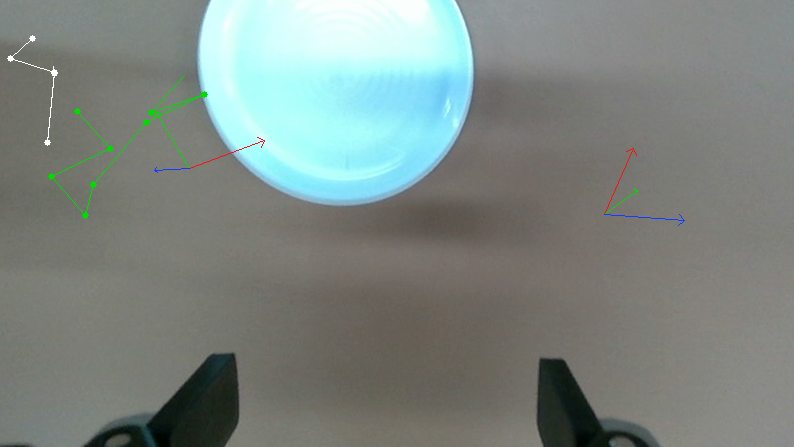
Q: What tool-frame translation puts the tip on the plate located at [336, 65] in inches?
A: 2.0 inches to the left, then 4.7 inches up, then 8.6 inches forward
